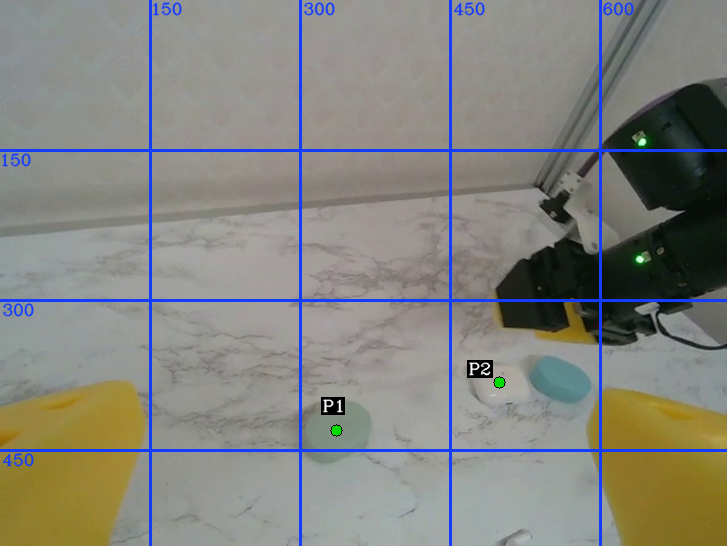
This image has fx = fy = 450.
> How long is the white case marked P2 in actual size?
0.063 m.
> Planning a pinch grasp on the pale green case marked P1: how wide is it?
0.043 m.
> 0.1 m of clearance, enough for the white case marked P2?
Yes.
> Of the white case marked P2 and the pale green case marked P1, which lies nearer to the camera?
The pale green case.
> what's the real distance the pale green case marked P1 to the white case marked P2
0.179 m.
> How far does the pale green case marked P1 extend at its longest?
0.061 m.
